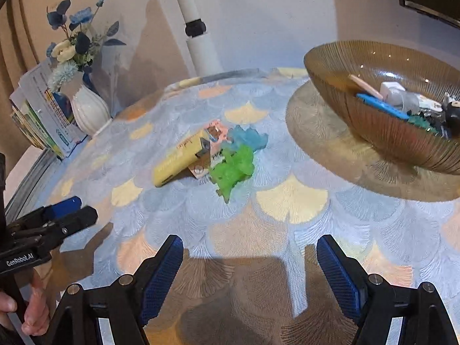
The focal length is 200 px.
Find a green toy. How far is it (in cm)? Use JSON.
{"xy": [235, 167], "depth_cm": 17.4}
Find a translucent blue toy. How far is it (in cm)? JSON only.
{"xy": [248, 139], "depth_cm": 19.1}
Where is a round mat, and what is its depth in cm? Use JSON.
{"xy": [315, 134], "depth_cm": 20.1}
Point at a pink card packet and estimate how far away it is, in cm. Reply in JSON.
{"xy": [218, 133], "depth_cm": 20.1}
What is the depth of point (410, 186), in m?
0.132
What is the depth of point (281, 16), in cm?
28.0
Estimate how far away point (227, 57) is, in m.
0.363
